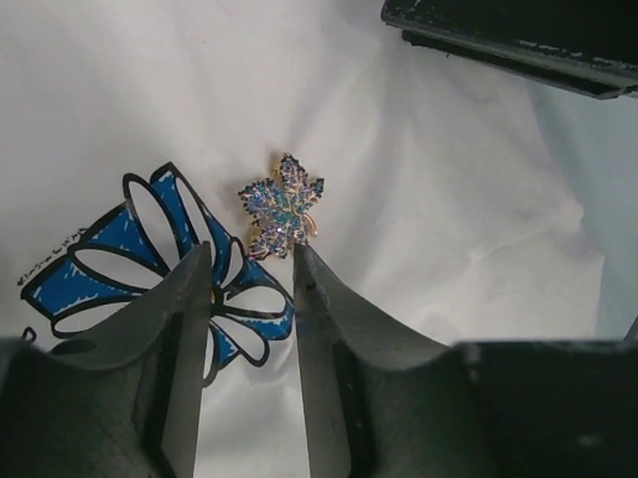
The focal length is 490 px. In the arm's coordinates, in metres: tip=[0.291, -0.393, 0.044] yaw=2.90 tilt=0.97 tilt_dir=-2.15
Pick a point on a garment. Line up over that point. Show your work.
Garment: at (58, 47)
Going straight down, the gripper lands at: (224, 251)
Offset right in the image ≈ -0.054 m
Offset up in the image ≈ 0.063 m
Image right, in the arm's axes = (cos(yaw), sin(yaw)) = (cos(2.90), sin(2.90)) = (-0.971, 0.239)
Image up, in the arm's axes = (-sin(yaw), cos(yaw)) = (-0.239, -0.971)
Move = offset right × image right + offset up × image up = -0.054 × (-0.971, 0.239) + 0.063 × (-0.239, -0.971) = (0.037, -0.074) m
Target = tip + move = (0.291, -0.393) + (0.037, -0.074) = (0.328, -0.467) m
Distance to move = √(0.037² + (-0.074)²) = 0.083 m
Lined up before the move (within 0.02 m)? 0.083 ≥ 0.02, so no
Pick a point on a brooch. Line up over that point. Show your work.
Brooch: at (279, 202)
Going straight down, the gripper lands at: (224, 251)
Offset right in the image ≈ 0.022 m
Offset up in the image ≈ 0.017 m
Image right, in the arm's axes = (cos(yaw), sin(yaw)) = (cos(2.90), sin(2.90)) = (-0.971, 0.239)
Image up, in the arm's axes = (-sin(yaw), cos(yaw)) = (-0.239, -0.971)
Move = offset right × image right + offset up × image up = 0.022 × (-0.971, 0.239) + 0.017 × (-0.239, -0.971) = (-0.025, -0.011) m
Target = tip + move = (0.291, -0.393) + (-0.025, -0.011) = (0.266, -0.404) m
Distance to move = √((-0.025)² + (-0.011)²) = 0.027 m
Lined up before the move (within 0.02 m)? 0.027 ≥ 0.02, so no
